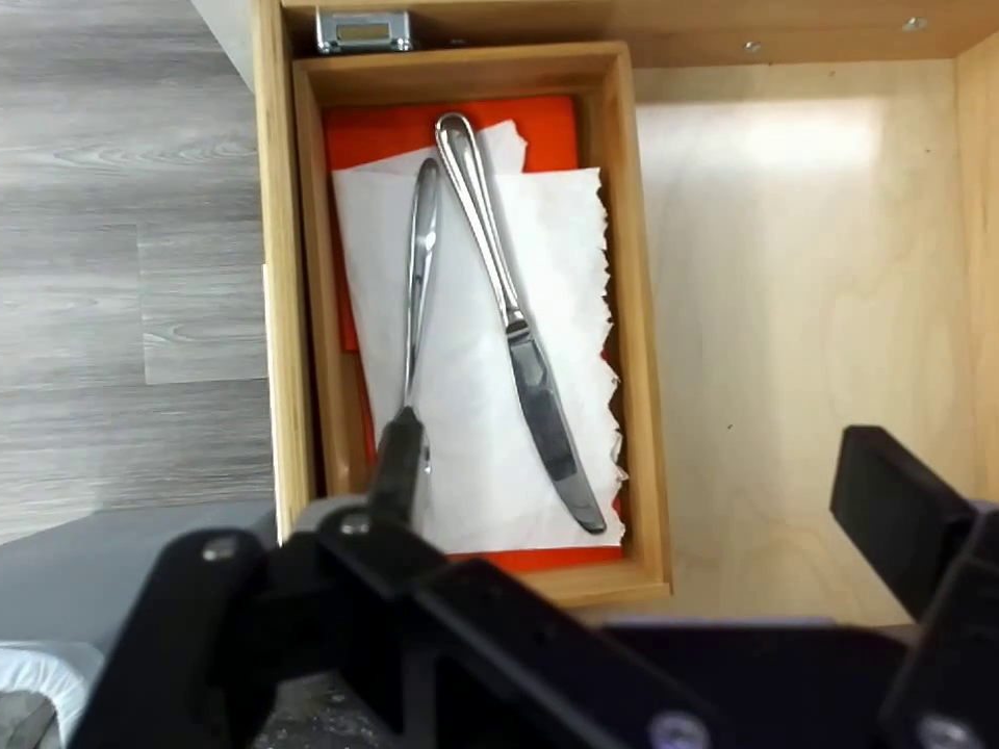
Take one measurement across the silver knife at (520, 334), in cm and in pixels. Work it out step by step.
Physical size: about 22.3 cm
Edges: (449, 114), (584, 528)
Apparent size = sqrt((584 - 449)^2 + (528 - 114)^2) = 435 px
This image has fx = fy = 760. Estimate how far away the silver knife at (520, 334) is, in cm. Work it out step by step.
Depth = focal length * physical size / apparent size = 760 * 22.3 / 435 = 39.0 cm
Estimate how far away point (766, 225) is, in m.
0.421
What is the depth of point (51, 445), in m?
1.079
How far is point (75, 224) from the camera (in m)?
1.080
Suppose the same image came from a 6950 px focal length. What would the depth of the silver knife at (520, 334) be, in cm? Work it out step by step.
Depth = focal length * physical size / apparent size = 6950 * 22.3 / 435 = 356.3 cm
